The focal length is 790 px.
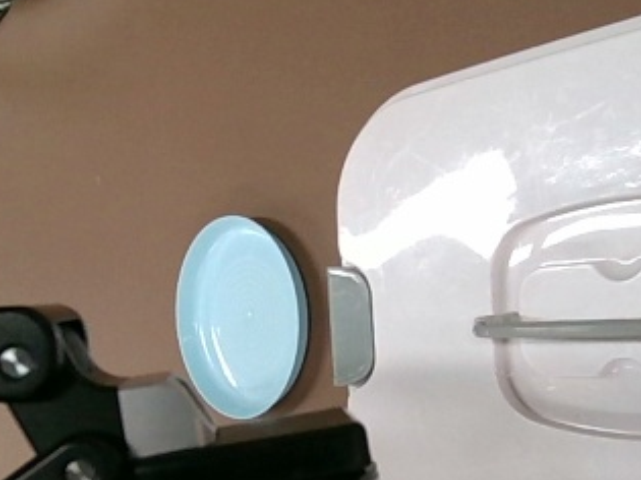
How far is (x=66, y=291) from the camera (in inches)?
39.99

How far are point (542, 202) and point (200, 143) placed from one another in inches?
19.88

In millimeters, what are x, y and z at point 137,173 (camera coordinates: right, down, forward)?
(-199, -70, 887)

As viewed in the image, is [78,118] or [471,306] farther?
[78,118]

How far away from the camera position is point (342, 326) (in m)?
0.438

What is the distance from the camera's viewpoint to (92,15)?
0.958m

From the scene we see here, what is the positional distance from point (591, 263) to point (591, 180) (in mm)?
35

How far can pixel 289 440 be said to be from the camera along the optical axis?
0.106 meters

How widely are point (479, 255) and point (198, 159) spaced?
479mm

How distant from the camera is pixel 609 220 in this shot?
325 millimetres

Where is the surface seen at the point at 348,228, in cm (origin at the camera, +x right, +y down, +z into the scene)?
(1.6, -0.5, 43.3)

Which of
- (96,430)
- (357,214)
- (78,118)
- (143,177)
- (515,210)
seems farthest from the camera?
(78,118)

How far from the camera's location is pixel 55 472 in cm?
9.7

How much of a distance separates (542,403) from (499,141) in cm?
12.1

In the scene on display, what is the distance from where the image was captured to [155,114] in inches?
33.77

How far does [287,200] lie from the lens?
702 mm

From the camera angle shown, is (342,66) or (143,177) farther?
(143,177)

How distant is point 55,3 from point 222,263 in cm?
47.0

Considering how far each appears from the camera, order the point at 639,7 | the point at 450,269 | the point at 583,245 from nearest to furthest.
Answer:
the point at 583,245 < the point at 450,269 < the point at 639,7

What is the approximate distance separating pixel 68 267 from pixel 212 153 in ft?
1.089

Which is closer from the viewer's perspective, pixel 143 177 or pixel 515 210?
pixel 515 210

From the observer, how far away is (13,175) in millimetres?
1127

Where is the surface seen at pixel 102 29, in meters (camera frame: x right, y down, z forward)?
(-0.245, -0.235, 0.939)
